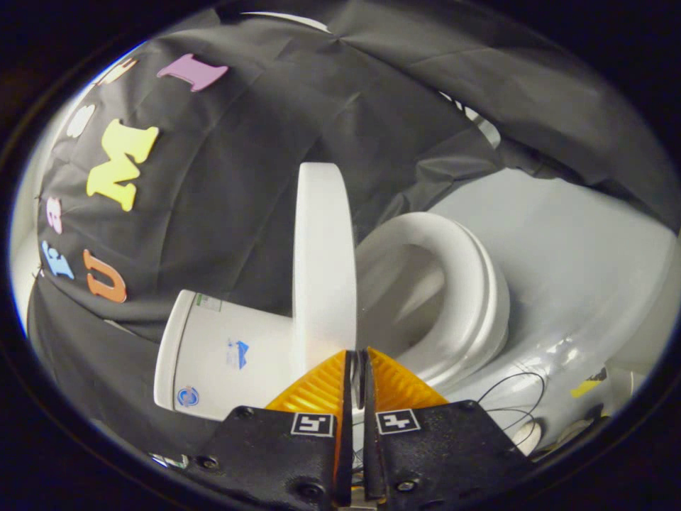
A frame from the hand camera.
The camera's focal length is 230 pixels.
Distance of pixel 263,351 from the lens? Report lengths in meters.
Around 0.451 meters.

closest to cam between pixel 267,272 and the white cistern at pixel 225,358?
The white cistern at pixel 225,358 is closer.

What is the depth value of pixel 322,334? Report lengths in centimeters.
Around 13.1 centimeters.

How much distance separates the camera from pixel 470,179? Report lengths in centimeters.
It's about 74.1 centimeters away.

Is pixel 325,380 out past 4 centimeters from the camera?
yep

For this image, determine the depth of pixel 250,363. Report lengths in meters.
The depth is 0.417 meters.

